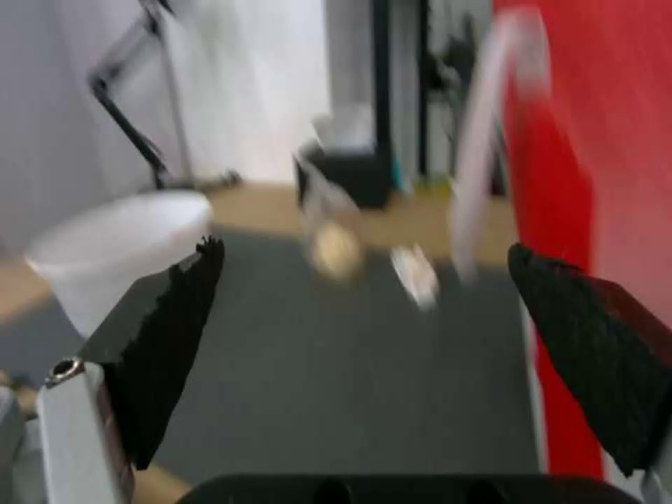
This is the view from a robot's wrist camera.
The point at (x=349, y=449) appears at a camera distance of 30 centimeters.
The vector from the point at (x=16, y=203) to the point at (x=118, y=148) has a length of 32 centimeters.
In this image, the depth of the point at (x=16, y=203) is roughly 98 centimeters.
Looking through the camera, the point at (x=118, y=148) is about 120 centimeters away.
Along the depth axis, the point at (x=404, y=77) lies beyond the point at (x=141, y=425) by 124 centimeters.
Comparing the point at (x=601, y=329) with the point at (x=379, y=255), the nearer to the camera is the point at (x=601, y=329).
